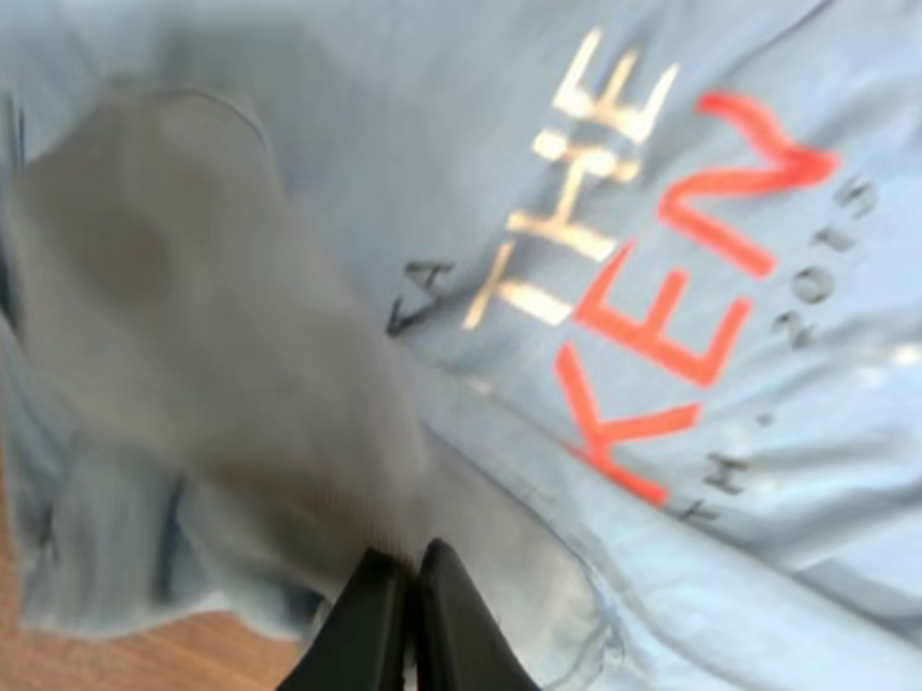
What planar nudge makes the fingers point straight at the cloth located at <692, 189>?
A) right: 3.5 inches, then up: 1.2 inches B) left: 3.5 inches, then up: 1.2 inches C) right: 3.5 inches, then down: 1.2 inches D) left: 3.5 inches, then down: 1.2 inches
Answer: A)
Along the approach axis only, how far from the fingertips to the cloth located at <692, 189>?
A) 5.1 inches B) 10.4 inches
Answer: A)
